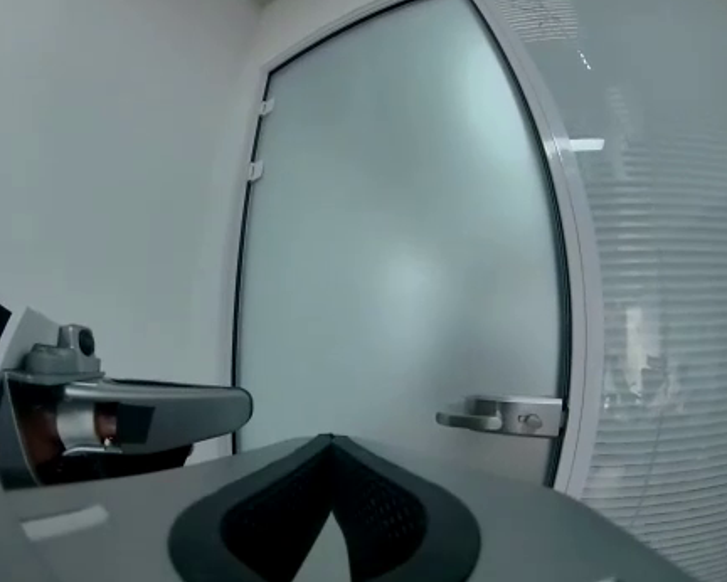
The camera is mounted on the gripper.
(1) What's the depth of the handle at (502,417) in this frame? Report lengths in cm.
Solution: Roughly 36.9 cm.
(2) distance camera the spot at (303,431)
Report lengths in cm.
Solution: Roughly 57.5 cm.
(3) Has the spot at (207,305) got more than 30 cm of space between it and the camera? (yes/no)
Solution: Yes.
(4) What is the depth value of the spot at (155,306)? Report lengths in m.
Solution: Roughly 0.641 m.
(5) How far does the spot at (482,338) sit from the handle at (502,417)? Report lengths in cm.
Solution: Roughly 14.1 cm.
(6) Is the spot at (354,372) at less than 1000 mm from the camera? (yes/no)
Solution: Yes.
